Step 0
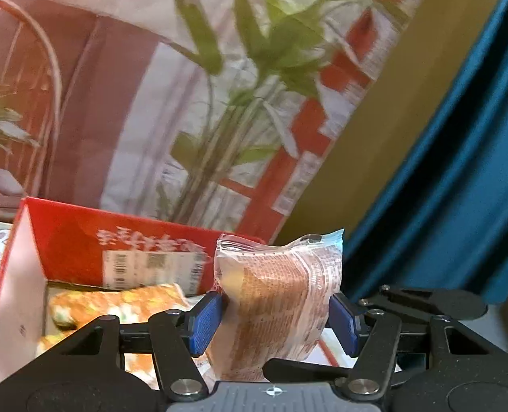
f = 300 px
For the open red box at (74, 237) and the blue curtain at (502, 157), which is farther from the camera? the blue curtain
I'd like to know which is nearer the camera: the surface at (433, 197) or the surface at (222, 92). the surface at (222, 92)
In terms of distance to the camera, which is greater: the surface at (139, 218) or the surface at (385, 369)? the surface at (139, 218)
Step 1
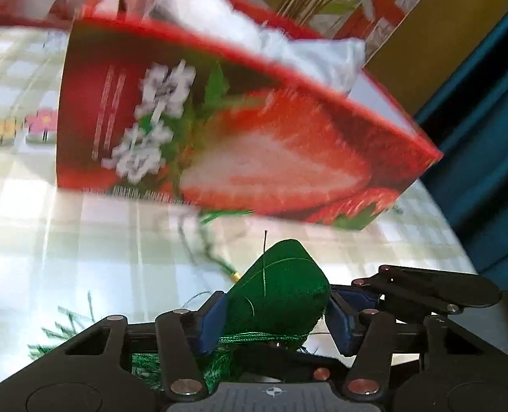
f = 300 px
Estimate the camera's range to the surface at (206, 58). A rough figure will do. 14cm
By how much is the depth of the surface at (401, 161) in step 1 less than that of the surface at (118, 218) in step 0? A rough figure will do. 6cm
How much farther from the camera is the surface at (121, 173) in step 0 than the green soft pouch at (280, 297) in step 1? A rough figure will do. 33cm
